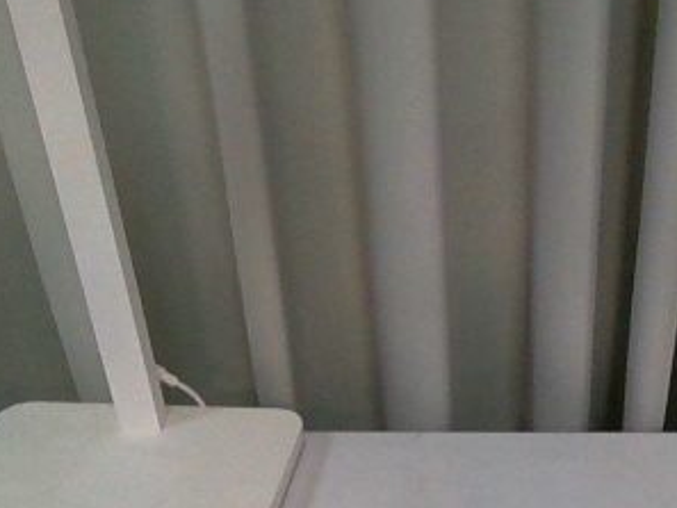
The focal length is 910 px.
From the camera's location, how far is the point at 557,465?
0.541m

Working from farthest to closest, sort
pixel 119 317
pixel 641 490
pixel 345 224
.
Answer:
1. pixel 345 224
2. pixel 119 317
3. pixel 641 490

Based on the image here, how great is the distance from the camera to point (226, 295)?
0.626 meters

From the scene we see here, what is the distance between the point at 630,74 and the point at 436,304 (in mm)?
182

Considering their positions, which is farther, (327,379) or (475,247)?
(327,379)

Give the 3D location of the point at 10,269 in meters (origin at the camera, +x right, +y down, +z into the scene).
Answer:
(-0.221, 0.013, 0.656)

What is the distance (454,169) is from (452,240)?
46mm

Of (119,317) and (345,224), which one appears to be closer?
(119,317)

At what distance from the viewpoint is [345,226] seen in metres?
0.591

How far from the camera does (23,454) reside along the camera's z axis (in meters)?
0.568

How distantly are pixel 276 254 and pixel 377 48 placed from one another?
14.4 centimetres

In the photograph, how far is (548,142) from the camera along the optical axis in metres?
0.531

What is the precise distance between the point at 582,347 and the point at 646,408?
0.061m

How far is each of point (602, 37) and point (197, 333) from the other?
33.0cm

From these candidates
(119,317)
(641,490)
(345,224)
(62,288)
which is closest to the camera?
(641,490)

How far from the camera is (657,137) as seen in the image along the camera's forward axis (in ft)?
1.658

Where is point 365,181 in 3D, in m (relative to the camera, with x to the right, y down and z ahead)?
(0.018, -0.044, 0.572)

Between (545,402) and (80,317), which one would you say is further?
(80,317)

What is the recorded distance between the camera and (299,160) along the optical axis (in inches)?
22.84

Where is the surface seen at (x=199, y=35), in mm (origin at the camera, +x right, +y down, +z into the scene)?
(-79, -125, 564)

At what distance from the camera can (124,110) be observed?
1.934 ft

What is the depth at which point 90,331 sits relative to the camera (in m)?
0.644

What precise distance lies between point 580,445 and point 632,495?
0.061 metres
